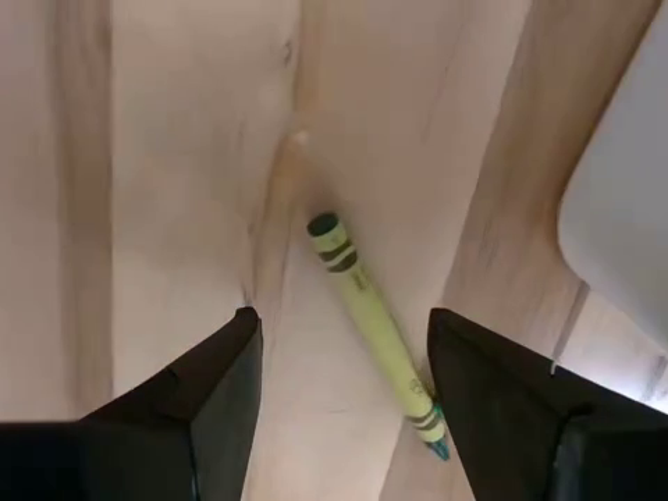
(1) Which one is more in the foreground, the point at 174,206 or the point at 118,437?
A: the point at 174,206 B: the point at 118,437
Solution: B: the point at 118,437
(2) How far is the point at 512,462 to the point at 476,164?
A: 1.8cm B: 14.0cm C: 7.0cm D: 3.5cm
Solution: C: 7.0cm
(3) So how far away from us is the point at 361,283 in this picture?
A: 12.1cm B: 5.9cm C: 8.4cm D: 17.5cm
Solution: A: 12.1cm
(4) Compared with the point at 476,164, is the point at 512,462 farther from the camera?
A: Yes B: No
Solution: B: No
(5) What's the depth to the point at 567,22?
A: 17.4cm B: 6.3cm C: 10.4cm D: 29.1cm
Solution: C: 10.4cm
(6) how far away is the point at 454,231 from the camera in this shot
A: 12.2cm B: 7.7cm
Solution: A: 12.2cm
